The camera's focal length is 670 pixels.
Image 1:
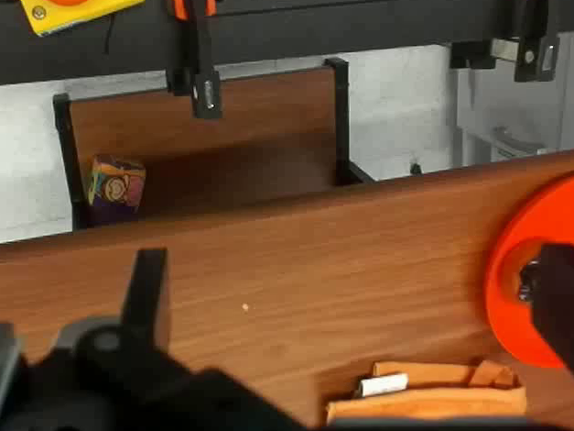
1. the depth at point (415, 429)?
approximately 10.0 centimetres
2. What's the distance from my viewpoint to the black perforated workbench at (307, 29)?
approximately 50.3 centimetres
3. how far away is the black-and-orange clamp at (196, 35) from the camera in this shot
approximately 45.8 centimetres
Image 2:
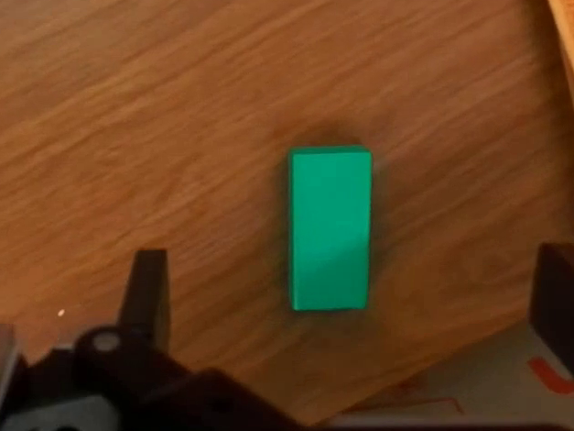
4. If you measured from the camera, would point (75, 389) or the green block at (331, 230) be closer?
point (75, 389)
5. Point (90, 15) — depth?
approximately 24.1 centimetres
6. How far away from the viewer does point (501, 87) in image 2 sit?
approximately 26.7 centimetres
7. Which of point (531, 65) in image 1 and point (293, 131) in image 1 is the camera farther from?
point (293, 131) in image 1
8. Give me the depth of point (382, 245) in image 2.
approximately 28.2 centimetres
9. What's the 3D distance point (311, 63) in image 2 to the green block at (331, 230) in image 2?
approximately 6.4 centimetres
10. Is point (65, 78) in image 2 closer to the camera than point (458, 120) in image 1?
yes
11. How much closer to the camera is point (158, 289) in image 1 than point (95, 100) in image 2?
11.5 centimetres
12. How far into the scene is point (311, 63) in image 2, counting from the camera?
approximately 25.6 centimetres
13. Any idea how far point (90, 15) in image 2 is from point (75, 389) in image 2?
approximately 17.0 centimetres
